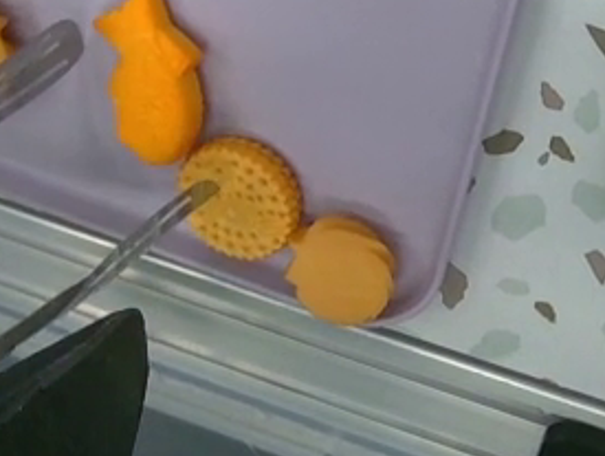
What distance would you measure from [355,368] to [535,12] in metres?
0.167

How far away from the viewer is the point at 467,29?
0.851 feet

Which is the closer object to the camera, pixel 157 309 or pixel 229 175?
pixel 229 175

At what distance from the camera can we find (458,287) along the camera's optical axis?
314 mm

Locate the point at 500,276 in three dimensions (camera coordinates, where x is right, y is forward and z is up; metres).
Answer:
(0.071, 0.304, -0.017)

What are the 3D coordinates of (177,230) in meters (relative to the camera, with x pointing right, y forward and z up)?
(-0.048, 0.348, -0.001)

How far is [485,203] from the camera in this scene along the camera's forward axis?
0.956ft

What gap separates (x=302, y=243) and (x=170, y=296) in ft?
0.288

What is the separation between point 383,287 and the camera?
0.304 m

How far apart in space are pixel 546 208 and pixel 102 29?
163mm

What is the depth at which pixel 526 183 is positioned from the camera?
28.1cm

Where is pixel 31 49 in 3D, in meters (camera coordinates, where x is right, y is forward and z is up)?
(-0.099, 0.332, 0.066)

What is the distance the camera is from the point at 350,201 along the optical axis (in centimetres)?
30.9

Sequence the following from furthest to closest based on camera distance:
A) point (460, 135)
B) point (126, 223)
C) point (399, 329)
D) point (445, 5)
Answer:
point (126, 223), point (399, 329), point (460, 135), point (445, 5)

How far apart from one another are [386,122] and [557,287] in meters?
0.084

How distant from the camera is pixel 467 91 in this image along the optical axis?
0.269 meters

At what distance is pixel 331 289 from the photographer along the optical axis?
314 millimetres

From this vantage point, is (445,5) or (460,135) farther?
(460,135)

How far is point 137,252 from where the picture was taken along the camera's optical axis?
0.364 metres

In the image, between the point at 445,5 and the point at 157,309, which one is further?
the point at 157,309

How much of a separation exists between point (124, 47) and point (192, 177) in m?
0.051

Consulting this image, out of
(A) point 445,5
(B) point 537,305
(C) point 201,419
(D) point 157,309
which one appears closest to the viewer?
(A) point 445,5

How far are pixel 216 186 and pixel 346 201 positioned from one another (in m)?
0.048
